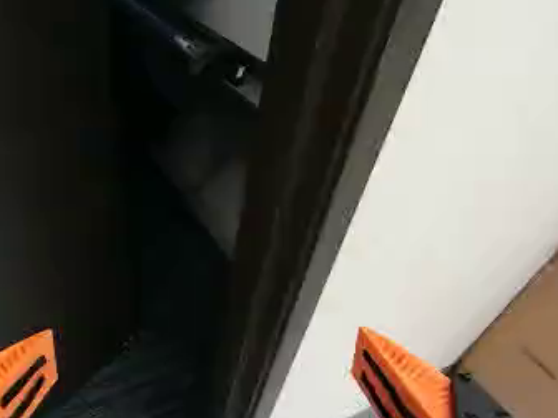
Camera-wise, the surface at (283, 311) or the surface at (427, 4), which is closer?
The surface at (427, 4) is nearer.
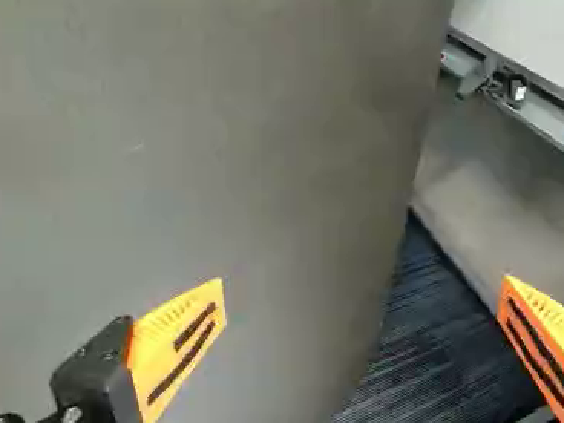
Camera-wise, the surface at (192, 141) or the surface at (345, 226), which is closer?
The surface at (192, 141) is nearer.
